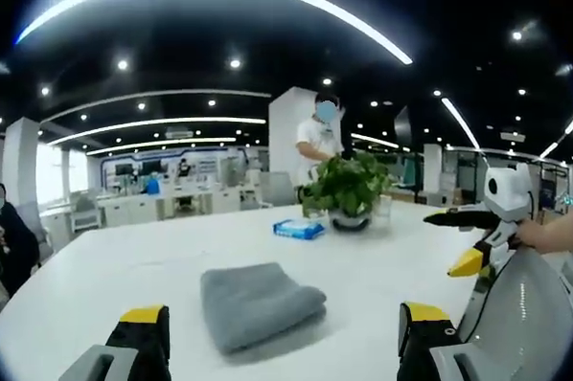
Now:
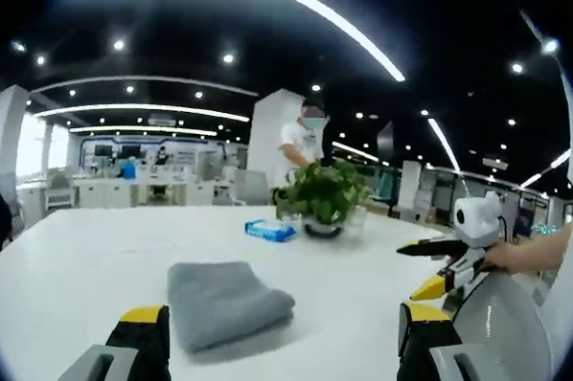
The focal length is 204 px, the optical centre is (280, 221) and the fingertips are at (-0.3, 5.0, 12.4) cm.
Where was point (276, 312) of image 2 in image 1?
[307, 308]
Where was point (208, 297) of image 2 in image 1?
[239, 299]
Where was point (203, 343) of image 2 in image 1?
[236, 344]
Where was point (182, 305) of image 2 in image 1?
[214, 309]
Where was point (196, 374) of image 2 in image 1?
[228, 375]
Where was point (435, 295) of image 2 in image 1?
[471, 271]
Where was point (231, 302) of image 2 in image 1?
[262, 302]
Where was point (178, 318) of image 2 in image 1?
[211, 321]
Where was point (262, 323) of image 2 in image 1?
[293, 320]
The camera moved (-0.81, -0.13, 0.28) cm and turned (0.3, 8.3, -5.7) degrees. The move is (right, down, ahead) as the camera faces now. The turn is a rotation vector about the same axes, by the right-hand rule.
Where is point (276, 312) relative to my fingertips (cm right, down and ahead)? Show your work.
In image 1: (307, 308)
Lens distortion: small
Corrected for the turn = (307, 308) rotated by (-0.3, -8.3, 5.7) degrees = (269, 310)
Shift in x = 269 - 276 = -7 px, too small to triangulate
Depth by eye ~ 28.1 cm
Right of the camera ~ -0.6 cm
Down from the camera ~ 13.5 cm
From the fingertips = (right, down, depth) - fingertips = (-0.6, 13.5, 28.1) - (-0.3, 5.0, 12.4) = (-0.3, 8.5, 15.7) cm
Would the fingertips close on that exact spot? no
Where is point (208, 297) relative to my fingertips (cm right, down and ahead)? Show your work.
In image 1: (239, 299)
Lens distortion: small
Corrected for the turn = (239, 299) rotated by (-0.3, -8.3, 5.7) degrees = (199, 298)
Shift in x = 199 - 208 = -9 px, too small to triangulate
Depth by eye ~ 30.2 cm
Right of the camera ~ -11.9 cm
Down from the camera ~ 12.4 cm
From the fingertips = (right, down, depth) - fingertips = (-11.9, 12.4, 30.2) - (-0.3, 5.0, 12.4) = (-11.6, 7.4, 17.8) cm
Would the fingertips close on that exact spot? no
